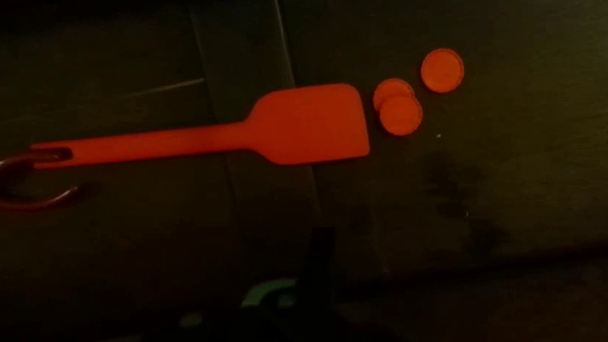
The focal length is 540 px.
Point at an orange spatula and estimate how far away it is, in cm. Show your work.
Pixel: (302, 127)
Endpoints: (70, 150), (365, 118)
Size in pixels = sqrt((365 - 70)**2 + (150 - 118)**2) = 297 px
True size ~ 23.0 cm
Depth = focal length * true size / size in pixels = 540 * 23.0 / 297 = 41.8 cm
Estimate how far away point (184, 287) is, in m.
0.448
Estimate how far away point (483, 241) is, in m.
0.430
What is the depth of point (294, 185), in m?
0.422
